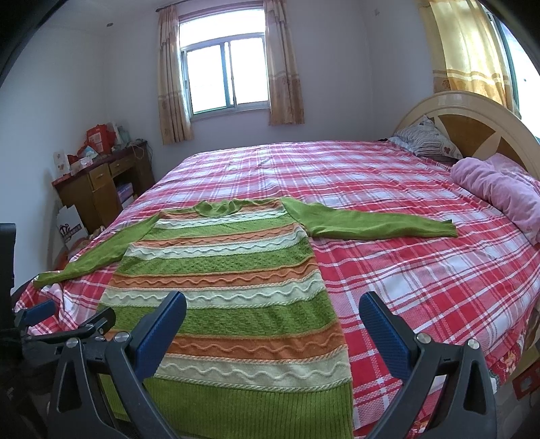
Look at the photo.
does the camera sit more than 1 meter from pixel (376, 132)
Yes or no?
yes
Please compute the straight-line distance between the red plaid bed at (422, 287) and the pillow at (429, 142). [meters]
roughly 1.241 meters
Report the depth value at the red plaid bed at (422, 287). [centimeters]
roughly 26.0 centimeters
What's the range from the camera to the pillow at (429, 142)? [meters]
roughly 0.963 meters
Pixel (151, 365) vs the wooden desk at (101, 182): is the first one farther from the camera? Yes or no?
no
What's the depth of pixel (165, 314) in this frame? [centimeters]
roughly 8.9 centimeters
